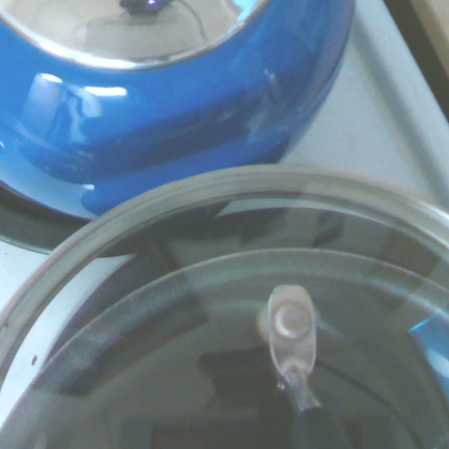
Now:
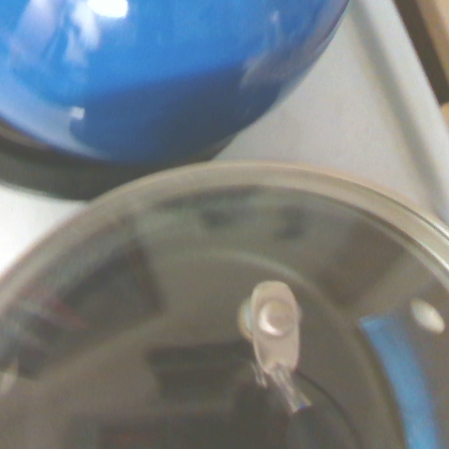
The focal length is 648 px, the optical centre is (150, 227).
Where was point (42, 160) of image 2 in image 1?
[62, 219]
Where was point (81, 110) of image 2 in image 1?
[91, 183]
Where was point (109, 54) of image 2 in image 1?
[111, 131]
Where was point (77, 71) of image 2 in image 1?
[83, 150]
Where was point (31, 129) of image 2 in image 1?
[46, 200]
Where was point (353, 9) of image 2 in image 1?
[358, 42]
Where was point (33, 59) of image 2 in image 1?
[41, 141]
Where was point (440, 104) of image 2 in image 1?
out of view
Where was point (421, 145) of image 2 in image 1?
[440, 173]
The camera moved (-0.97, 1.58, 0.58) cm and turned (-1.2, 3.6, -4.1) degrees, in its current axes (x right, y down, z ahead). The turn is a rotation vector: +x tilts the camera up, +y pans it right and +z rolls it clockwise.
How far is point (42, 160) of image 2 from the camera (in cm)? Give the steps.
Match in image 1: (62, 219)
Lens distortion: small
Corrected for the turn = (62, 219) rotated by (1.2, -3.6, 4.1) degrees = (21, 197)
Parallax in y = 197 − 160 = 37 px
Pixels from centre = 197 − 227 = -30 px
Depth = (focal length × move down − pixels from centre × move ahead) ÷ parallax = (648 × 1.58 − (-30) × 0.58) ÷ 37 = (1023.84 − (-17.4)) ÷ 37 = 1041.24 ÷ 37 = 28.1 cm
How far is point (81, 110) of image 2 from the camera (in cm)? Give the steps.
Match in image 1: (91, 183)
Lens distortion: small
Corrected for the turn = (91, 183) rotated by (1.2, -3.6, 4.1) degrees = (53, 163)
Parallax in y = 163 − 110 = 53 px
Pixels from centre = 163 − 227 = -64 px
Depth = (focal length × move down − pixels from centre × move ahead) ÷ parallax = (648 × 1.58 − (-64) × 0.58) ÷ 53 = (1023.84 − (-37.12)) ÷ 53 = 1060.96 ÷ 53 = 20.0 cm
